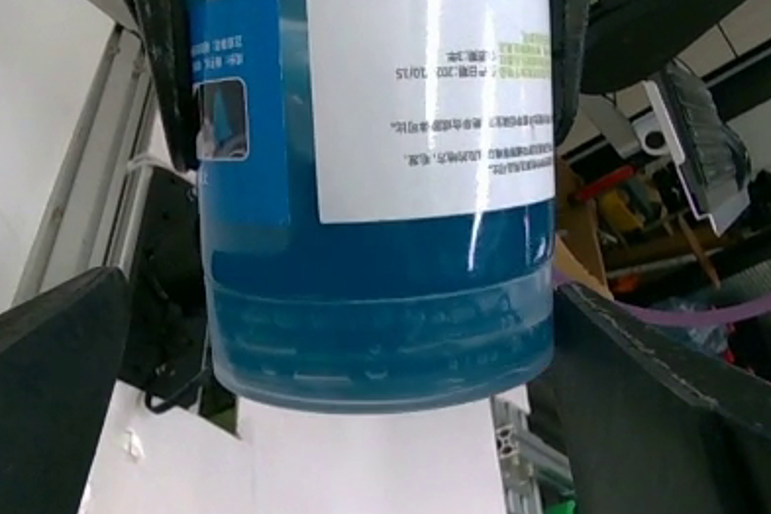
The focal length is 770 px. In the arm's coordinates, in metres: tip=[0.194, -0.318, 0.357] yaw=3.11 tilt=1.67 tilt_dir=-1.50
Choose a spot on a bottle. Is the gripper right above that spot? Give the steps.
Bottle: pixel (373, 65)
Spot straight below the gripper: (331, 291)
Gap right in the image ~ -0.034 m, after correcting for the viewing angle (in raw pixels, the point is right of the landing spot)
Gap up in the image ~ -0.004 m
Image right, in the arm's axes = (cos(yaw), sin(yaw)) = (cos(3.11), sin(3.11)) = (-1.000, 0.032)
Image up, in the arm's axes = (-sin(yaw), cos(yaw)) = (-0.032, -1.000)
Move = gap right * image right + gap up * image up = -0.034 * (-1.000, 0.032) + (-0.004) * (-0.032, -1.000) = (0.034, 0.003) m
Goal = tip + move = (0.194, -0.318) + (0.034, 0.003) = (0.228, -0.315) m
Distance to move = sqrt(0.034**2 + 0.003**2) = 0.034 m
Lined up (within 0.02 m)? 0.034 >= 0.02, so no
